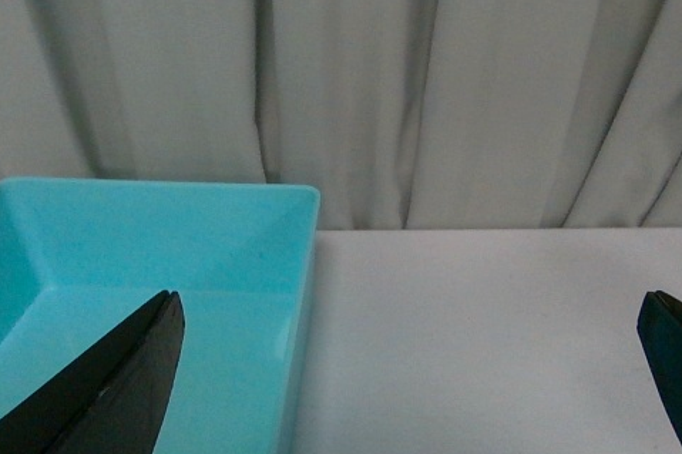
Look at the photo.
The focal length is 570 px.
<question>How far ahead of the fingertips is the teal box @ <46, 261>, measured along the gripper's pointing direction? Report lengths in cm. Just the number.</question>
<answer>28.7</answer>
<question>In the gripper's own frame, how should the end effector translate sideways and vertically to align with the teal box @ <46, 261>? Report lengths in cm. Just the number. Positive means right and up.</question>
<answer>-25.7, -22.1</answer>
